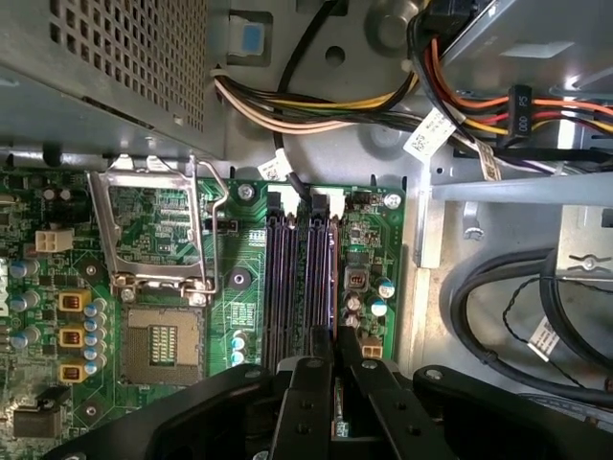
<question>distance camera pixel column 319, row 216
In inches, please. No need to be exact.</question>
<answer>Depth: 7 inches.</answer>
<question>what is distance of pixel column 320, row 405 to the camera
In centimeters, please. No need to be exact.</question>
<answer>It's roughly 9 centimeters from the lens.</answer>
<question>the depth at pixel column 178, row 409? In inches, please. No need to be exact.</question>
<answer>Close to 3 inches.</answer>
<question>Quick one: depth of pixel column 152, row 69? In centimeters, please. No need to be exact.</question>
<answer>Depth: 10 centimeters.</answer>
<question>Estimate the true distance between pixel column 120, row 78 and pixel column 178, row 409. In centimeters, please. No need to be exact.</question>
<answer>Somewhere around 8 centimeters.</answer>
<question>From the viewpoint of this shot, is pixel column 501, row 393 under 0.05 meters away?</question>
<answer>no</answer>
